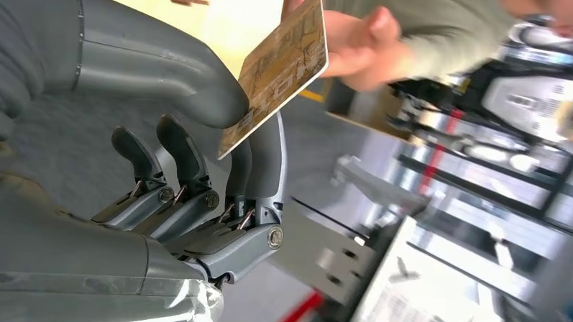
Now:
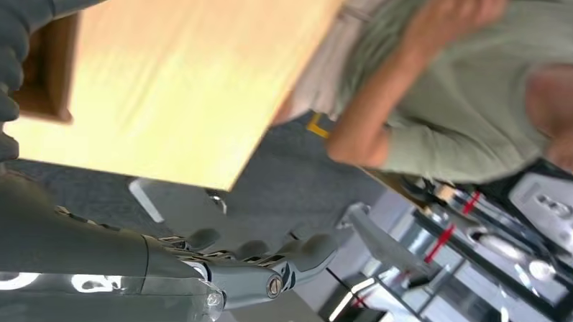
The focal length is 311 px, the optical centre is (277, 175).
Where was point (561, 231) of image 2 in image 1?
[533, 122]
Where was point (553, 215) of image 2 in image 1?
[525, 110]
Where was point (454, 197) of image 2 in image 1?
[435, 119]
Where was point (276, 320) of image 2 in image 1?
[314, 254]
